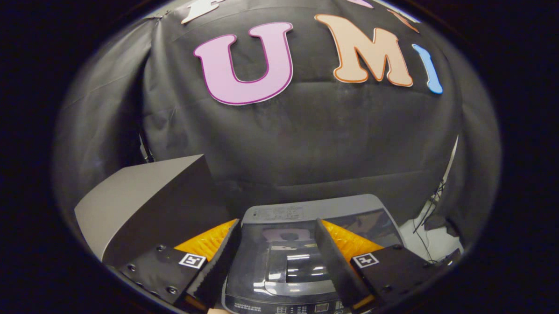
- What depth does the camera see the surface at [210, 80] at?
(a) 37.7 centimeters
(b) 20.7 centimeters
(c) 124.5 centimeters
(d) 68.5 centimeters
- (a)
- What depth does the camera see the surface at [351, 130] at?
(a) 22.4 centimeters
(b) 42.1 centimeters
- (b)
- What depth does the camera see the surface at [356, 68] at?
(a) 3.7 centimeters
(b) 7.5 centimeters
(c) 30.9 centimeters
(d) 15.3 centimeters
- (c)
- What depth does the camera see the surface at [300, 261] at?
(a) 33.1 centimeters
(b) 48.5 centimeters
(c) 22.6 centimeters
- (c)
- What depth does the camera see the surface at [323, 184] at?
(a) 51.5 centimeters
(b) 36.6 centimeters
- (a)
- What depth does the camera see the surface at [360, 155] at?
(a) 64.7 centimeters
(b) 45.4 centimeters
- (b)
